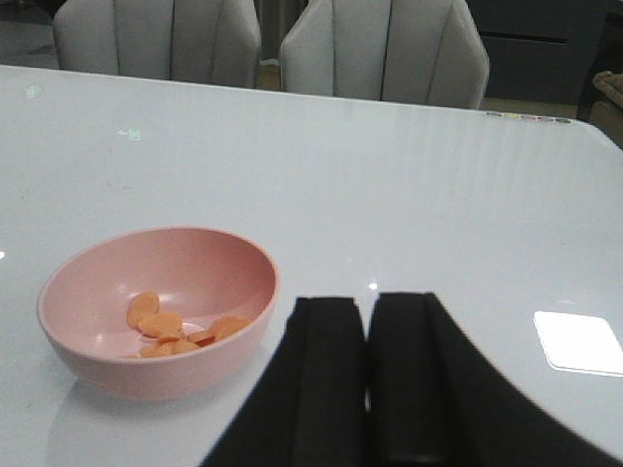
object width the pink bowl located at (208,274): 12.9 cm
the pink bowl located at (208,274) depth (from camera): 39.4 cm
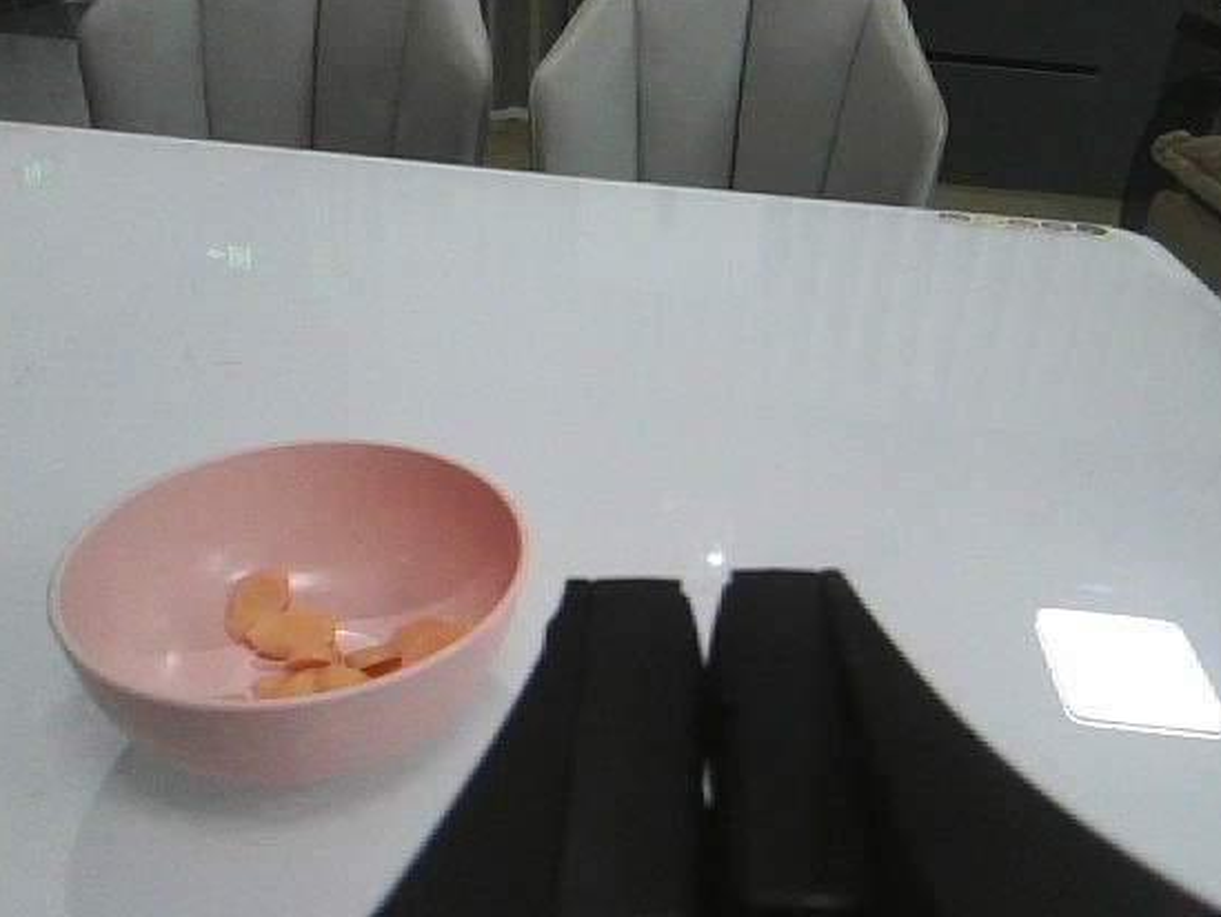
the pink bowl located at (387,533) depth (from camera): 39.4 cm
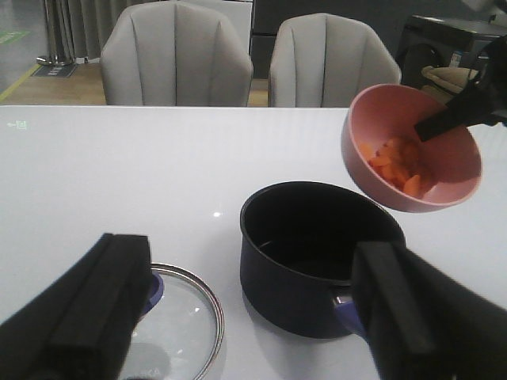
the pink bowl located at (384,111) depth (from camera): 37.8 cm
